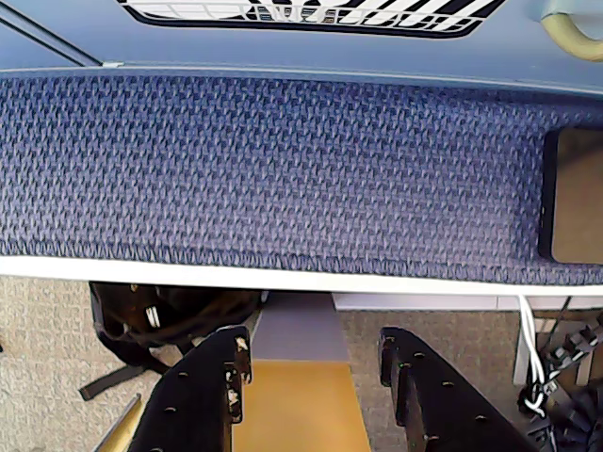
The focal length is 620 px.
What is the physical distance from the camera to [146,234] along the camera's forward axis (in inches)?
12.79

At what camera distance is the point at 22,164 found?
1.048ft

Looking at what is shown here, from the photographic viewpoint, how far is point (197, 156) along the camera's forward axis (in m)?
0.32

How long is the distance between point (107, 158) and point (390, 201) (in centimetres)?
15.0

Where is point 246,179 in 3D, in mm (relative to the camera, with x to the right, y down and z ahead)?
(-40, -23, 321)

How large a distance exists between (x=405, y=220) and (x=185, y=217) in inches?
4.55

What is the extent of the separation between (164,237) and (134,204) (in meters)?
0.02

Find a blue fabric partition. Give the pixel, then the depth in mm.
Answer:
(284, 169), 321 mm

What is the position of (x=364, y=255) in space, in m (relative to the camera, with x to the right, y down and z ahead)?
(0.022, 0.017, 0.327)

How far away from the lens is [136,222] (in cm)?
32.4

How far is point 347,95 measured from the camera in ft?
1.04

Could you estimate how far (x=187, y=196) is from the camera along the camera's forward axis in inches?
12.67

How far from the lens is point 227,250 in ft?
1.08

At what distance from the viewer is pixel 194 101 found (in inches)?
12.46

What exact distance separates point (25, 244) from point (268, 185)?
136 mm
